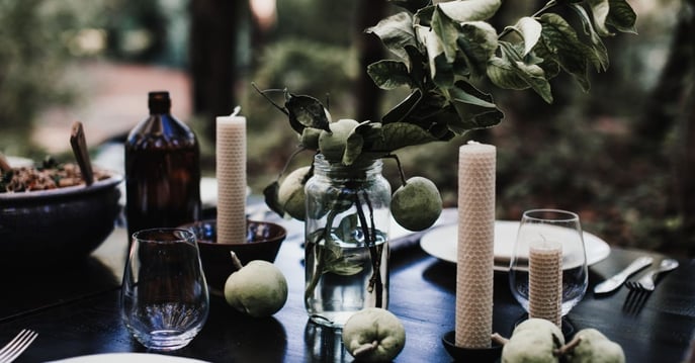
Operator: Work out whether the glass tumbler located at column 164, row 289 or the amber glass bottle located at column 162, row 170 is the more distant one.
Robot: the amber glass bottle
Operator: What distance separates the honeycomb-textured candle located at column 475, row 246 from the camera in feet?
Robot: 3.9ft
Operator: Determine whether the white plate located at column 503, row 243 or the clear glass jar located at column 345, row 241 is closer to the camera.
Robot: the clear glass jar
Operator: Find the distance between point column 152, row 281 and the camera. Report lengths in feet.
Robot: 4.0ft
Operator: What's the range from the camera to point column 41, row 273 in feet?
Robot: 5.0ft
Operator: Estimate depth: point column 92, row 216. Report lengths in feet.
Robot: 5.0ft
